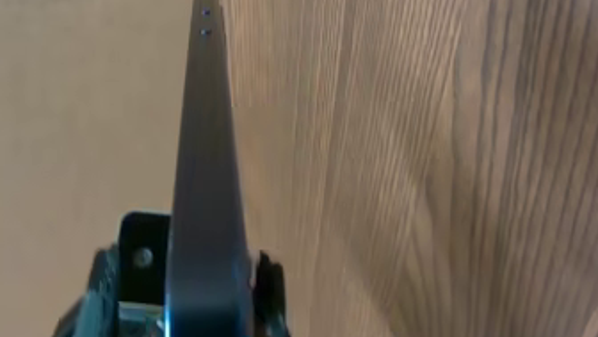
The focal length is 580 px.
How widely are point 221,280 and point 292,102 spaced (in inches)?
16.55

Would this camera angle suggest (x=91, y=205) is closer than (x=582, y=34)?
No

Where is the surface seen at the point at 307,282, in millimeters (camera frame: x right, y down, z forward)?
(5, 106, 554)

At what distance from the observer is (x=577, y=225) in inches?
12.64

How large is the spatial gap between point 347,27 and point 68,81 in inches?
9.31

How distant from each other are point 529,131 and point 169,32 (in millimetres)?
315

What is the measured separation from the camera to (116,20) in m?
0.468

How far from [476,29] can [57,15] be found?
12.18 inches

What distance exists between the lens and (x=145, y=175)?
56.2 centimetres

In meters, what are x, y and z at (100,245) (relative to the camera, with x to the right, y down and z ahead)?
(-0.201, 0.077, 0.566)

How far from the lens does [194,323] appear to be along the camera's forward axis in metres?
0.065

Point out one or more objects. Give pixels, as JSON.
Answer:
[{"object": "phone", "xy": [209, 232]}]

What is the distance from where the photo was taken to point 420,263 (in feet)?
1.390

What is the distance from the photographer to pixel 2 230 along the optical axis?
48.9 cm

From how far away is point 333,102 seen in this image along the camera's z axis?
44.1 centimetres

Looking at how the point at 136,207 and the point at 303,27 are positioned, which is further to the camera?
the point at 136,207

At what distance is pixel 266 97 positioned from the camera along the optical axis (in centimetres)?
51.2

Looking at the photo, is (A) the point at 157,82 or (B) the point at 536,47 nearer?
(B) the point at 536,47
